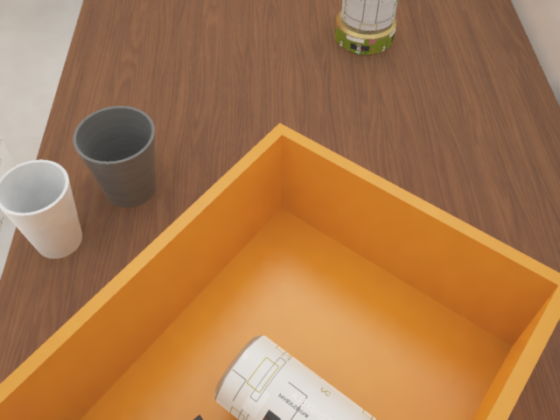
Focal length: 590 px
Who is nearer to the camera, the spot at <139, 262> or the cup at <116, 143>?
1: the cup at <116, 143> 2: the spot at <139, 262>
Answer: 2
Length of the straight line joining the spot at <138, 320> and the cup at <116, 143>?
1: 23.7 centimeters 2: 13.0 centimeters 3: 3.9 centimeters 4: 7.1 centimeters
Answer: 1
From where this photo was taken, how far away is the spot at <172, 321>?
1: 87.0 centimeters 2: 57.9 centimeters 3: 38.5 centimeters
Answer: 2
